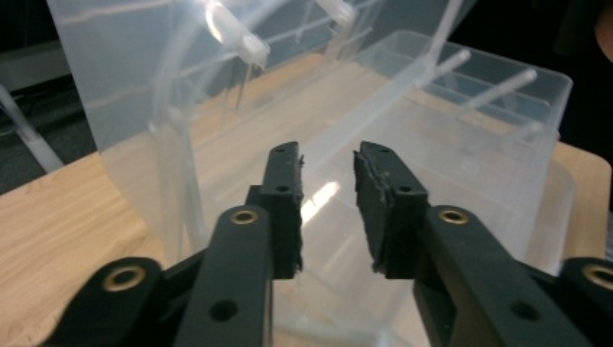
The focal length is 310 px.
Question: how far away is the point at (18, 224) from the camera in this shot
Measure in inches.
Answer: about 13.7 in

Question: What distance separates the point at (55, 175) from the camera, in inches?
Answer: about 16.0 in

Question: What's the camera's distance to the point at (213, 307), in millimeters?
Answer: about 50 mm

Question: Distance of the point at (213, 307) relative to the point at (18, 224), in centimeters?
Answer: about 43.1 cm

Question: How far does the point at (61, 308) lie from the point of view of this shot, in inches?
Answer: about 11.3 in

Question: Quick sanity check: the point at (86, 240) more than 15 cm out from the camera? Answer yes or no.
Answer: yes

